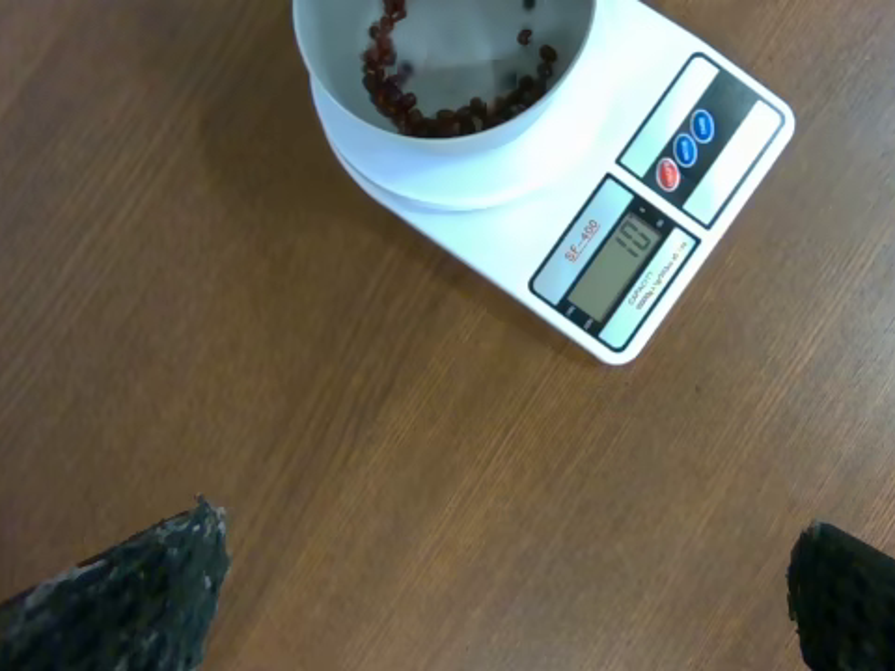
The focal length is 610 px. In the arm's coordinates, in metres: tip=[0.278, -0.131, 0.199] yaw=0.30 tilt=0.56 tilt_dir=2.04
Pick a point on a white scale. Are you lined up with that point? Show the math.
White scale: at (584, 213)
Going straight down, the gripper lands at: (559, 445)
Offset right in the image ≈ 0.012 m
Offset up in the image ≈ 0.110 m
Image right, in the arm's axes = (cos(yaw), sin(yaw)) = (cos(0.30), sin(0.30)) = (0.955, 0.296)
Image up, in the arm's axes = (-sin(yaw), cos(yaw)) = (-0.296, 0.955)
Move = offset right × image right + offset up × image up = 0.012 × (0.955, 0.296) + 0.110 × (-0.296, 0.955) = (-0.021, 0.109) m
Goal = tip + move = (0.278, -0.131) + (-0.021, 0.109) = (0.257, -0.022) m
Distance to move = √((-0.021)² + 0.109²) = 0.111 m
Lined up (within 0.02 m)? 0.111 ≥ 0.02, so no
